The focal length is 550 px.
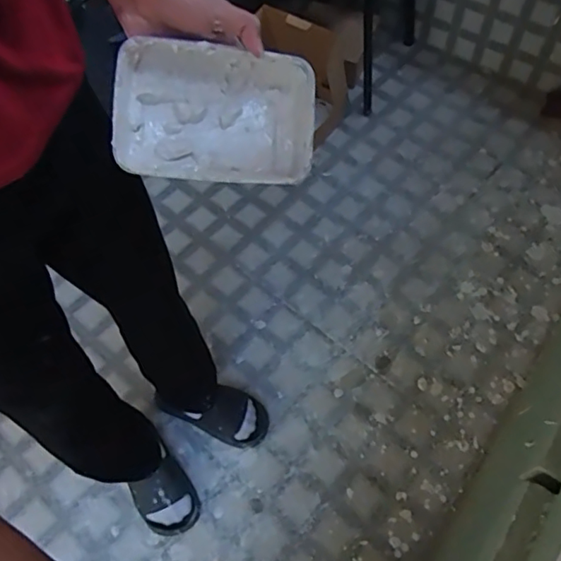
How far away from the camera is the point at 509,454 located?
1.206 metres

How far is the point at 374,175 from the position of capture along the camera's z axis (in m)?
1.631

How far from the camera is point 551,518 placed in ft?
2.153

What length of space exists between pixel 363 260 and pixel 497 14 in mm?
868

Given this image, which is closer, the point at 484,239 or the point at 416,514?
the point at 416,514

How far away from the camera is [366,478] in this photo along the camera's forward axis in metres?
1.221

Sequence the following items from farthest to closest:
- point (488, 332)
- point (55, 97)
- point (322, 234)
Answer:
point (322, 234), point (488, 332), point (55, 97)

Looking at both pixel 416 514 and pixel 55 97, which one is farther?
pixel 416 514

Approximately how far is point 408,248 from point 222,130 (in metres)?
1.081

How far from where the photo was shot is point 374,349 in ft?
4.493

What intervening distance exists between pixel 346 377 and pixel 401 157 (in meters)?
0.708

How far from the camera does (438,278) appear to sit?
146.7 centimetres

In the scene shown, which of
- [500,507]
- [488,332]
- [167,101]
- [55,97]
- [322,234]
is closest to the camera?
[167,101]

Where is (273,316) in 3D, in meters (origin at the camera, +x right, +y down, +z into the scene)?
(-0.017, 0.092, 1.419)

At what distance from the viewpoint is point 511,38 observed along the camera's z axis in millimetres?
1674

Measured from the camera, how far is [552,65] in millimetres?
1669

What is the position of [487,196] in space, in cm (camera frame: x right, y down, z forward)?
(60.2, -24.3, 159.6)

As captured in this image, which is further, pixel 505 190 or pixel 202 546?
pixel 505 190

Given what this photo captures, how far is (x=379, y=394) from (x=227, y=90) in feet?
3.180

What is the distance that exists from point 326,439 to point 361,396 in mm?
133

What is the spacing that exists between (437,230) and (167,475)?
954mm

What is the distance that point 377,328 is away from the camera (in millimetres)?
1392

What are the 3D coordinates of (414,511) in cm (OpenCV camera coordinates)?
(28.8, 49.7, 118.1)
